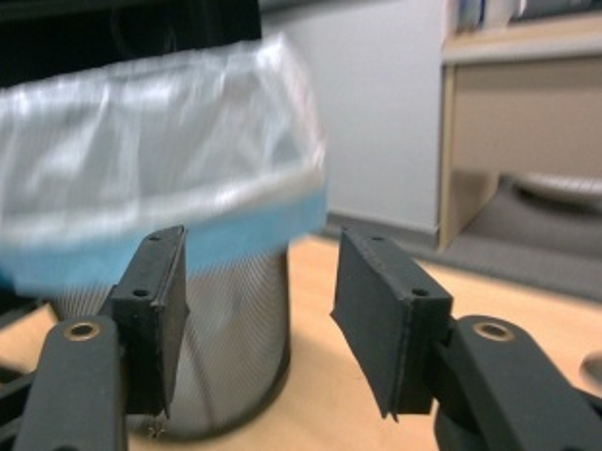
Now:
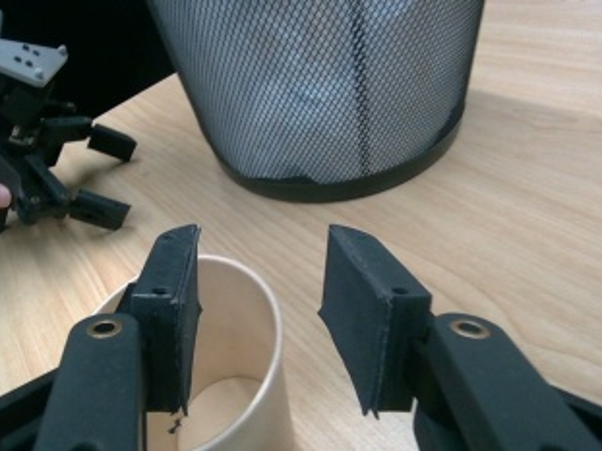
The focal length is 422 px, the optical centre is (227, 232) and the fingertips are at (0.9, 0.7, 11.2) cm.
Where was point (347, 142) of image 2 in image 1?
[195, 405]
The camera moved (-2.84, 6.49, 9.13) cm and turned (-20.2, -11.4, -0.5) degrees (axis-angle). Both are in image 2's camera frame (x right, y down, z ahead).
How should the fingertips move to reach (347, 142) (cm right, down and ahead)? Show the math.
In image 1: (195, 405)
Lens distortion: small
With the camera's turn undone = (195, 405) rotated by (20.2, 11.4, 0.5) degrees = (279, 247)
Parallax in y = 247 - 142 = 105 px
Pixels from centre = 247 - 232 = 15 px
Depth = (focal length · move down - pixels from centre · move ahead) / parallax = (422 · 6.49 - 15 · 9.13) / 105 = (2738.78 - 136.95) / 105 = 2601.83 / 105 = 24.8 cm
Right of the camera = (x - centre x) · depth / focal length = (347 - 227) · 24.8 / 422 = 7.1 cm
Down from the camera = (y - centre y) · depth / focal length = (142 - 232) · 24.8 / 422 = -5.3 cm
From the fingertips = (right, down, depth) - fingertips = (7.1, -5.3, 24.8) - (0.9, 0.7, 11.2) = (6.2, -6.0, 13.6) cm
If I closed now, would that point be between the fingertips? no
